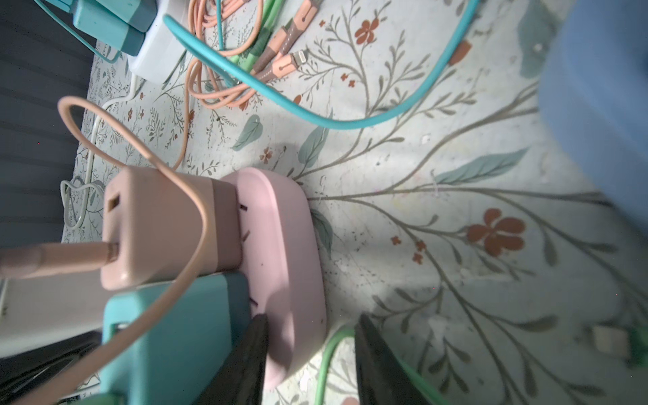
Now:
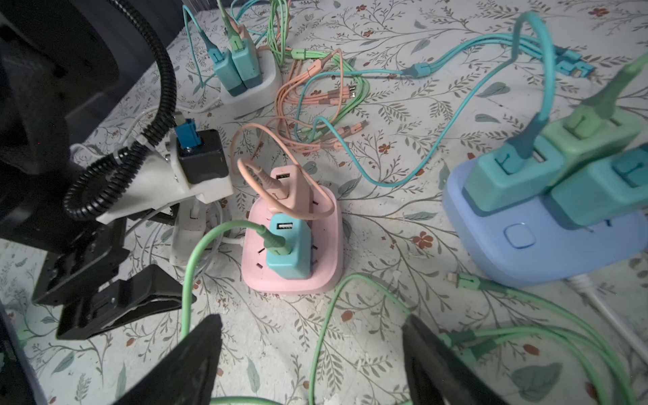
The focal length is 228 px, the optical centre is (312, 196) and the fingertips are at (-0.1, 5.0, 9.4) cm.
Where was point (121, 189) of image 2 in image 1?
out of view
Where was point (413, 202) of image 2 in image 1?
[455, 138]
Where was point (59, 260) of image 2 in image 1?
out of view
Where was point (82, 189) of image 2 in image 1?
out of view
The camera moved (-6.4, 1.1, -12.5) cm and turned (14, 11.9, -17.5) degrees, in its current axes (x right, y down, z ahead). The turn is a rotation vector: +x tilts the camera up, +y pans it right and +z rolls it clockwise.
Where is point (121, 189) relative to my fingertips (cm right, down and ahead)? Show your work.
Same point in image 1: out of view, so can't triangulate
Depth ≈ 14.0 cm
Right of the camera = (x - centre x) × depth / focal length = (121 - 312) × 14.0 / 228 = -11.7 cm
Down from the camera = (y - centre y) × depth / focal length = (189 - 196) × 14.0 / 228 = -0.4 cm
Offset = (right, down, depth) - fingertips = (-11.7, -0.4, 14.0) - (-0.1, 5.0, 9.4) = (-11.6, -5.4, 4.6) cm
Between the fingers? no
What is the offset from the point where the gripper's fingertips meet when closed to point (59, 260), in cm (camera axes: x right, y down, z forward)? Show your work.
Same point in image 1: out of view, so can't triangulate
Depth ≈ 15.9 cm
Right of the camera ≈ -17.7 cm
Down from the camera ≈ 4.2 cm
Offset = (right, down, depth) - fingertips = (-17.7, 4.2, 15.9) - (-0.1, 5.0, 9.4) = (-17.6, -0.8, 6.5) cm
Between the fingers? no
